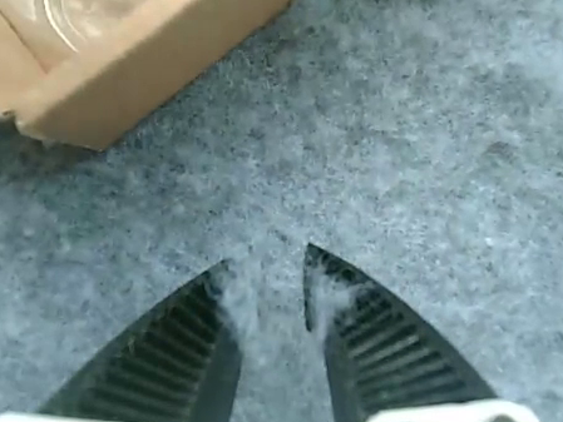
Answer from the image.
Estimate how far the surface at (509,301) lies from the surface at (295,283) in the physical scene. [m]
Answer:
0.049 m
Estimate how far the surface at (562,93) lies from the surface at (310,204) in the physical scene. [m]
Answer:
0.064 m
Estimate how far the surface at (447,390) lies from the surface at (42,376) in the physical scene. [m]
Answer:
0.095 m
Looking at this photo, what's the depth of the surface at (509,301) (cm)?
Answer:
13.2 cm
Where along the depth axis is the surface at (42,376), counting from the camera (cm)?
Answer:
13.6 cm
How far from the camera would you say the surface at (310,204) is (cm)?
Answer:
13.4 cm
